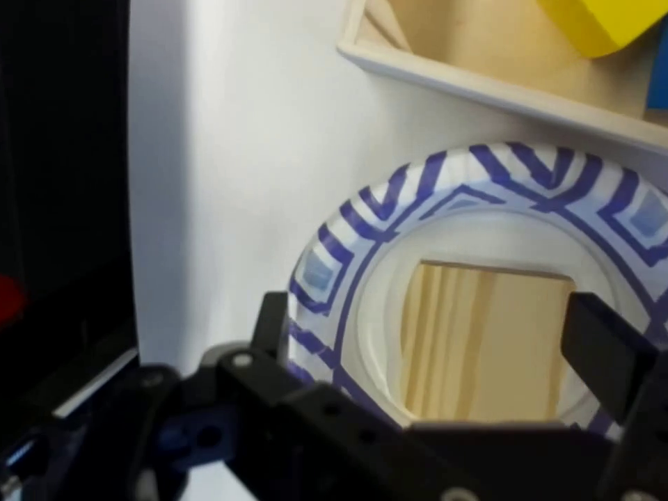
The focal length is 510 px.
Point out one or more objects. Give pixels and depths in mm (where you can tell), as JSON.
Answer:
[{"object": "wooden tray", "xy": [505, 98], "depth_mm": 126}, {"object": "yellow block", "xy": [611, 19]}]

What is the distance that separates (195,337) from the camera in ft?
0.71

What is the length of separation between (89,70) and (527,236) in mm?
916

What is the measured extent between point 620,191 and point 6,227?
1098 millimetres

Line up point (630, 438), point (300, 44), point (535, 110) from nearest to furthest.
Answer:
point (630, 438) < point (535, 110) < point (300, 44)

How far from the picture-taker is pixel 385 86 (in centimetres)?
18.2

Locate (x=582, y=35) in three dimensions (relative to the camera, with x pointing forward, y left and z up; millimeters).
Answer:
(162, -78, 68)

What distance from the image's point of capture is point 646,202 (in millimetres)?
149

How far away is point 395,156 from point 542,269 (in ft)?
0.22

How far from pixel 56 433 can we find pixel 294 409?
4.22 inches

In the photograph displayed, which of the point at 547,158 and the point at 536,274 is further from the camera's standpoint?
the point at 536,274

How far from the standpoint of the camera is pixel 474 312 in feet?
0.63

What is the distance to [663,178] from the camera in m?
0.18

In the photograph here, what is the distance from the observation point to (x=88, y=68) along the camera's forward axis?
88.9cm

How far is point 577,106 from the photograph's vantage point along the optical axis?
4.94 inches

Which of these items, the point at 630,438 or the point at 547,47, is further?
the point at 547,47

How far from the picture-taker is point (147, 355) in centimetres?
22.3

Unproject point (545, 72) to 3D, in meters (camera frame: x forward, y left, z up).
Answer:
(0.173, -0.071, 0.060)
